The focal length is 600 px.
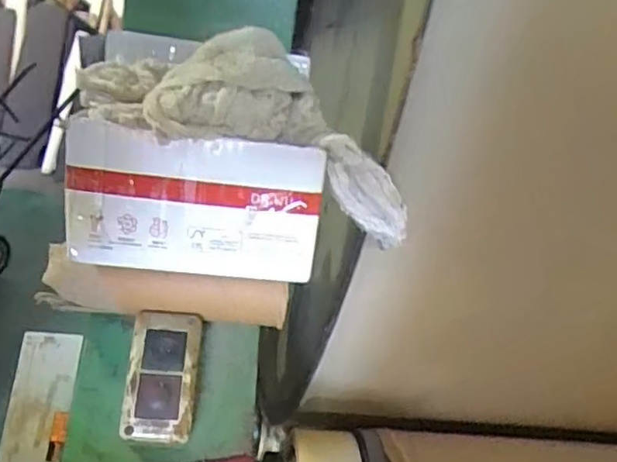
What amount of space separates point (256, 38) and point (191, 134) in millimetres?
71

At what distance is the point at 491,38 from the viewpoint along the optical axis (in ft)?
1.18

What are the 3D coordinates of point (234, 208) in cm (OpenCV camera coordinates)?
(-4.3, -1.3, 34.7)

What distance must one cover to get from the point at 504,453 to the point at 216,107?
56.1 cm

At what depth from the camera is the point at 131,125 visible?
328 millimetres

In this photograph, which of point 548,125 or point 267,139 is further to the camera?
point 548,125

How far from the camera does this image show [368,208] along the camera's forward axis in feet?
1.31

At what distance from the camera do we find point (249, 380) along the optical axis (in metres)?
0.41

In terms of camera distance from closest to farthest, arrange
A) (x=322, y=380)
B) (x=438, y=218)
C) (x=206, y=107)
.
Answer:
(x=206, y=107)
(x=438, y=218)
(x=322, y=380)

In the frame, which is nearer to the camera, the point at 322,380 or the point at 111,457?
the point at 111,457

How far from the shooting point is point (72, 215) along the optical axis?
0.34 meters

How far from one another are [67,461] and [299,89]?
272mm

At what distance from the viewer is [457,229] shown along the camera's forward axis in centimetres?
49.6

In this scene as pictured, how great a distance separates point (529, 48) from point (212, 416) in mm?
313

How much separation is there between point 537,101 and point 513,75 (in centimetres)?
3.6

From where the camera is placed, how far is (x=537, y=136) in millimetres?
443

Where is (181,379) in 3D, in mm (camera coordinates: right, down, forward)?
(-77, 90, 366)

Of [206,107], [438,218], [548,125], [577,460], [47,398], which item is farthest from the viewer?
[577,460]

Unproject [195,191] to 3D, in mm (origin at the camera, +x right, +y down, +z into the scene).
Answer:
(-65, -23, 344)

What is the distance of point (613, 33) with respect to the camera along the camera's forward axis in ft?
1.30

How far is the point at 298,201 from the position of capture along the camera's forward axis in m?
0.35

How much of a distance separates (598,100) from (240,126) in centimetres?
26.4

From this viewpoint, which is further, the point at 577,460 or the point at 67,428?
the point at 577,460
